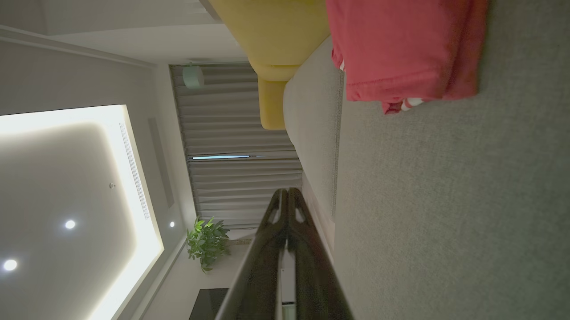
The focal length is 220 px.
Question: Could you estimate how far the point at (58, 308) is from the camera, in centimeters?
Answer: Its depth is about 189.9 cm.

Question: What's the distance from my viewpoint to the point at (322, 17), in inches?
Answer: 20.6 in, roughly.

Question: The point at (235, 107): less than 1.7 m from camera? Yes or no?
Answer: no

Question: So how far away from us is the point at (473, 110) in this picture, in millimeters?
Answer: It's about 122 mm away.

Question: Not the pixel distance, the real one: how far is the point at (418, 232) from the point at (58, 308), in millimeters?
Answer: It comes to 3037 mm.

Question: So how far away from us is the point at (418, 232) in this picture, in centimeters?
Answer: Its depth is about 17.1 cm.

